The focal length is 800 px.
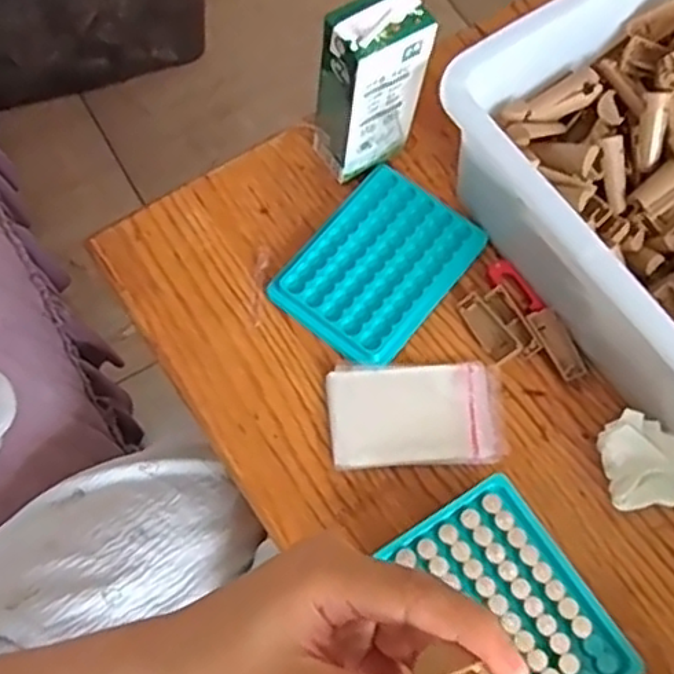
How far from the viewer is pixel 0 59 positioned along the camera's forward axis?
1.130 meters

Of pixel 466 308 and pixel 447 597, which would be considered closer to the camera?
pixel 447 597

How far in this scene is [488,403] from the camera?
51.9 cm

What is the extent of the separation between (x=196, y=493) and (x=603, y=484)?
0.898 ft

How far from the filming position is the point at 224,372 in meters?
0.517

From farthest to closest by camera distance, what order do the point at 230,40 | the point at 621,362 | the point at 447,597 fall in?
the point at 230,40, the point at 621,362, the point at 447,597

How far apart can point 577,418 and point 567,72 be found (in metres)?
0.231

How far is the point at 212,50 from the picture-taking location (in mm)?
1243

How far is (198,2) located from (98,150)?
0.868ft

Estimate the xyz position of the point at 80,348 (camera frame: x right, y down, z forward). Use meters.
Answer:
(-0.232, 0.011, 0.706)

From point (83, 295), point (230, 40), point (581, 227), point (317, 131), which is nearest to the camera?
point (581, 227)

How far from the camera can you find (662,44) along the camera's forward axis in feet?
1.798

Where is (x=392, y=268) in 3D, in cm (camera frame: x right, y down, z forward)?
(3.7, -4.6, 54.2)

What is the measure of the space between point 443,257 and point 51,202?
0.780 meters

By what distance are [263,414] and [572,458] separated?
0.199 metres

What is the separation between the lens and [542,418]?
1.722 ft

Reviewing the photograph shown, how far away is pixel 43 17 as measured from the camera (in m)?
1.137

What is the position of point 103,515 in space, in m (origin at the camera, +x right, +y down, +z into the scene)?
(-0.162, 0.124, 0.539)

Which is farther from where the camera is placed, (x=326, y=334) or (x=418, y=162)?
(x=418, y=162)

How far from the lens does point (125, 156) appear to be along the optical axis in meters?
1.203

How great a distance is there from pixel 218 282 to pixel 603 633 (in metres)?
0.321

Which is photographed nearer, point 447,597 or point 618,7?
point 447,597

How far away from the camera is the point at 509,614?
441mm
